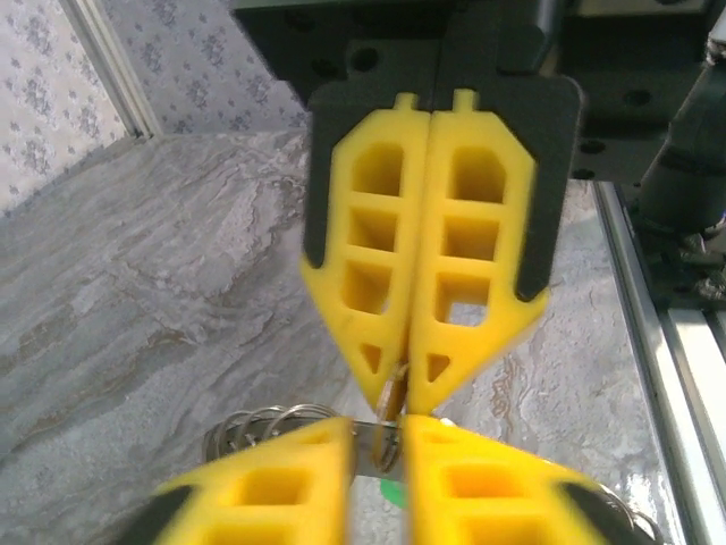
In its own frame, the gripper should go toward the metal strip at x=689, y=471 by 17.0 centimeters to the right and 12.7 centimeters down.
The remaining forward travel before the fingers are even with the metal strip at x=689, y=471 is 10.1 centimeters.
